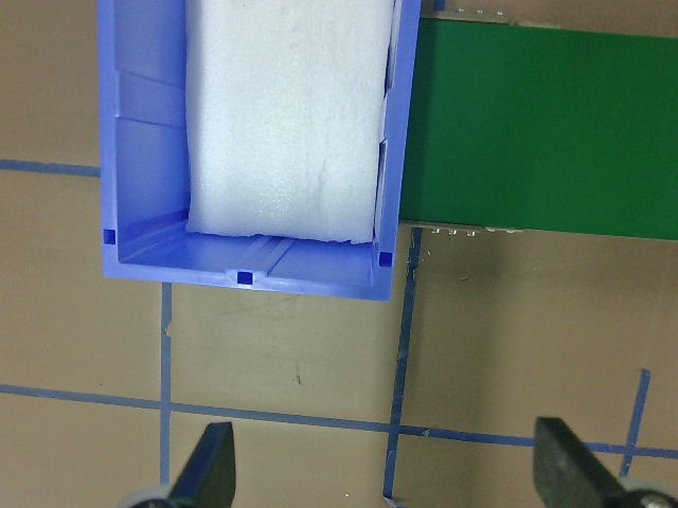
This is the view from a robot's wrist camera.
What's the depth to pixel 541,420, in cm? Use a full sentence. The z-distance from the camera to pixel 541,420 is 14.2 centimeters.
i need the depth for pixel 407,83
I need it in cm. Use a full sentence. Pixel 407,83 is at a depth of 30.6 centimeters.
Range to pixel 566,318, in cm? Use a full sentence. The distance from the camera to pixel 566,318 comes out to 47.4 centimeters.
Need depth of pixel 17,468 from the camera. I need it in cm. Use a full sentence. The estimated depth of pixel 17,468 from the camera is 54.0 centimeters.
Do you think pixel 352,152 or pixel 163,403 is closer to the camera? Use a full sentence. Out of pixel 352,152 and pixel 163,403, closest to the camera is pixel 352,152.
How far does pixel 242,98 lie from the point of view of this shot, in cm? Use a full sentence. In this image, the depth of pixel 242,98 is roughly 41.5 centimeters.
Tell me how far it is between pixel 566,318 and pixel 163,403. I need it in cm. Tell me briefly. Straight-line distance, pixel 566,318 to pixel 163,403: 41.6 centimeters.
distance pixel 407,83 and pixel 242,98
I need it in cm. Use a full sentence. Pixel 407,83 and pixel 242,98 sit about 16.7 centimeters from each other.
